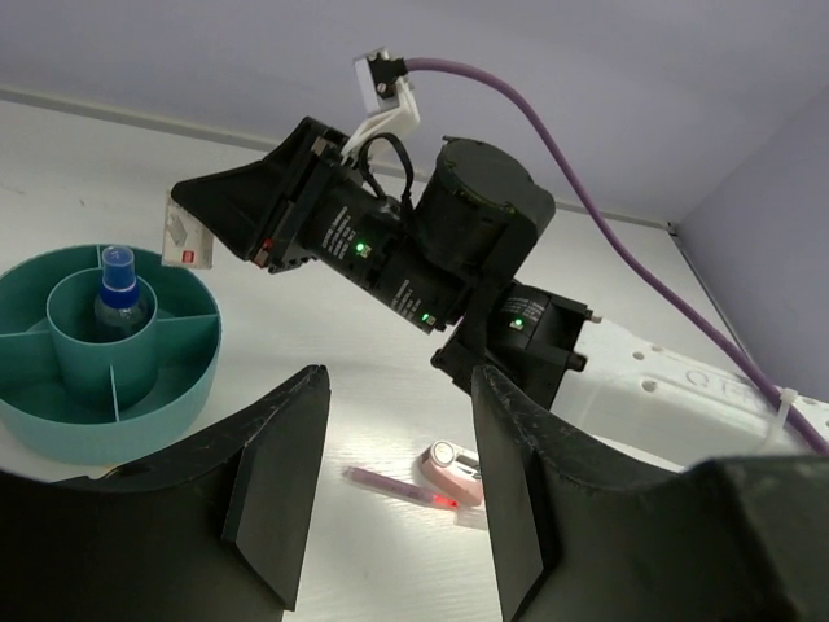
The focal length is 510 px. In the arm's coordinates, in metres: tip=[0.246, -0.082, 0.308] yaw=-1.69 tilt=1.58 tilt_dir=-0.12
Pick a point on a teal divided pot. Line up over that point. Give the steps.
Teal divided pot: at (82, 401)
Spot straight below the gripper: (259, 585)
Gap right in the picture ≈ -0.149 m
Gap up in the picture ≈ 0.101 m
Picture right, in the arm's axes = (cos(yaw), sin(yaw)) = (cos(-1.69), sin(-1.69)) = (-0.119, -0.993)
Picture up, in the arm's axes = (-sin(yaw), cos(yaw)) = (0.993, -0.119)
Move = gap right × picture right + gap up × picture up = -0.149 × (-0.119, -0.993) + 0.101 × (0.993, -0.119) = (0.118, 0.136) m
Goal = tip + move = (0.246, -0.082) + (0.118, 0.136) = (0.364, 0.054) m
Distance to move = √(0.118² + 0.136²) = 0.180 m
Lined up before moving (within 0.02 m)? 0.180 ≥ 0.02, so no
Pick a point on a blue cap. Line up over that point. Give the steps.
Blue cap: at (119, 284)
Spot straight below the gripper: (259, 585)
Gap right in the picture ≈ -0.127 m
Gap up in the picture ≈ 0.128 m
Picture right, in the arm's axes = (cos(yaw), sin(yaw)) = (cos(-1.69), sin(-1.69)) = (-0.119, -0.993)
Picture up, in the arm's axes = (-sin(yaw), cos(yaw)) = (0.993, -0.119)
Move = gap right × picture right + gap up × picture up = -0.127 × (-0.119, -0.993) + 0.128 × (0.993, -0.119) = (0.142, 0.111) m
Goal = tip + move = (0.246, -0.082) + (0.142, 0.111) = (0.388, 0.029) m
Distance to move = √(0.142² + 0.111²) = 0.180 m
Lined up before moving (within 0.02 m)? 0.180 ≥ 0.02, so no
